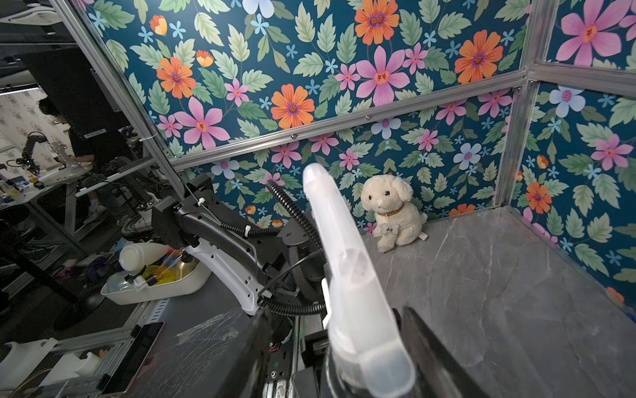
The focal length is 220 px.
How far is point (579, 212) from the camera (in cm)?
53.8
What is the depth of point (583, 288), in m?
0.51
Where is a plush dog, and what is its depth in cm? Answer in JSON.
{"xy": [387, 192], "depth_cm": 65.6}
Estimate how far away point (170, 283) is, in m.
0.72
